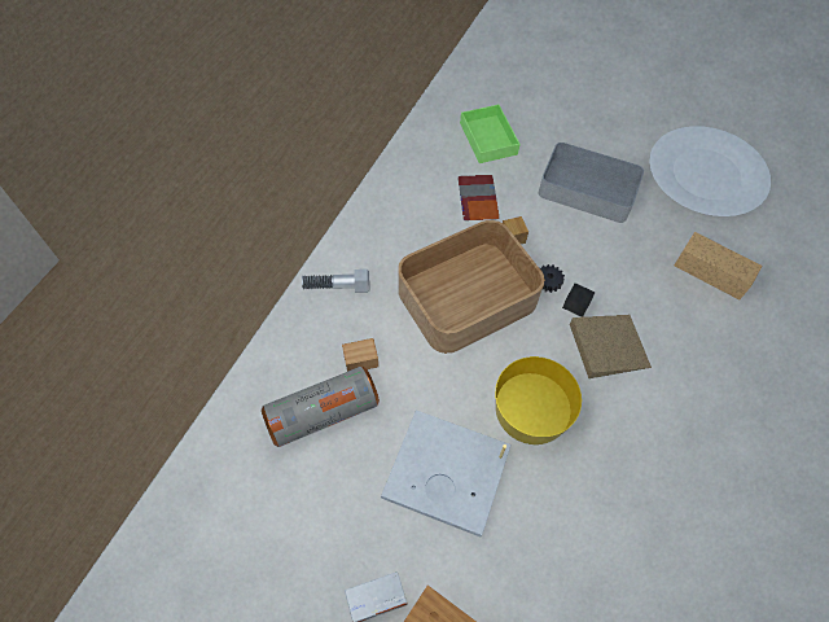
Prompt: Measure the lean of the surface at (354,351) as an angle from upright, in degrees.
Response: 90

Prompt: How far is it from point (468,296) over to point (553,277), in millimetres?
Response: 121

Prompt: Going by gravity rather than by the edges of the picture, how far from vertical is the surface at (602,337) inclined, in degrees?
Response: 77

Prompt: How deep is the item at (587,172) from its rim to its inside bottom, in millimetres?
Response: 34

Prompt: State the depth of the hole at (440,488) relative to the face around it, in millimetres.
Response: 5

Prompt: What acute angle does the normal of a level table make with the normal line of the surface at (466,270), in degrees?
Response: 0

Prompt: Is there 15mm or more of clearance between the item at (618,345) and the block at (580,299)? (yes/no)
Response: no

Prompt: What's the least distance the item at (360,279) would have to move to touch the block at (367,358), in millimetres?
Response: 77

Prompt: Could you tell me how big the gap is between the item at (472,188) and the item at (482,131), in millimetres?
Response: 24

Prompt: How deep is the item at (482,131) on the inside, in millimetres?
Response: 21

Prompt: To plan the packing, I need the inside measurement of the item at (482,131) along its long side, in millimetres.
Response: 87

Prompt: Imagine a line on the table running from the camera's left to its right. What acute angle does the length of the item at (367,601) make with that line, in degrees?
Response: 18

